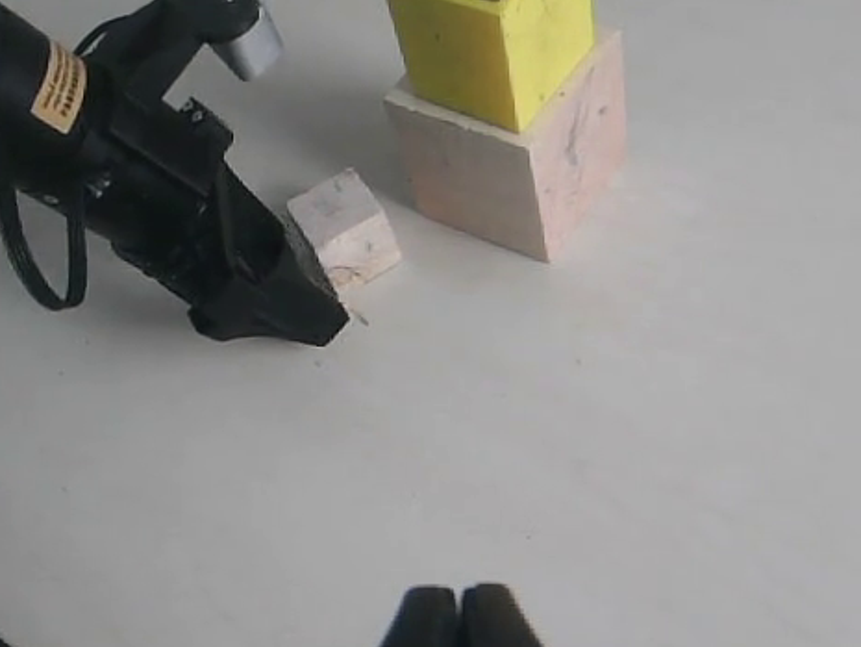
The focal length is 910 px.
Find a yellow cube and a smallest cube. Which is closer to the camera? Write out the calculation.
Yellow cube: at (489, 60), depth ≈ 36.3 cm
Smallest cube: at (341, 221), depth ≈ 45.6 cm
Depths: 36.3 < 45.6
Answer: yellow cube
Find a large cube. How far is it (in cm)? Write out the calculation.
Pixel: (517, 190)
Edges: (412, 187), (626, 134)
Apparent size = √((626 − 412)² + (187 − 134)²) = 220 px
Real size ≈ 11.0 cm
Distance = focal length × real size ÷ apparent size = 910 × 11.0 ÷ 220 = 45.5 cm
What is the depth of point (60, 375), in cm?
48.7
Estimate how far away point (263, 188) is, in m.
0.526
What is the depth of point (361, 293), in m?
0.471
